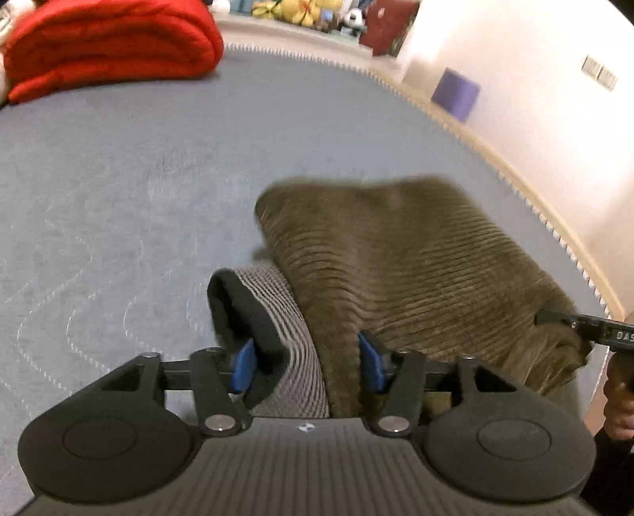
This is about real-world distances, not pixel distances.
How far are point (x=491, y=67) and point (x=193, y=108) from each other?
1.395 m.

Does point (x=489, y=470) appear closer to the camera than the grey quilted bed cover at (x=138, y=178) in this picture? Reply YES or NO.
YES.

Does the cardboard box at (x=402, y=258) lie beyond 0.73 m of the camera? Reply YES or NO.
No cardboard box in this image.

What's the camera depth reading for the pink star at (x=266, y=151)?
Pink star not visible.

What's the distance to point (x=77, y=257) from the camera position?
0.210 m.

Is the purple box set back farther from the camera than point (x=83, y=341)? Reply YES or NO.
YES.

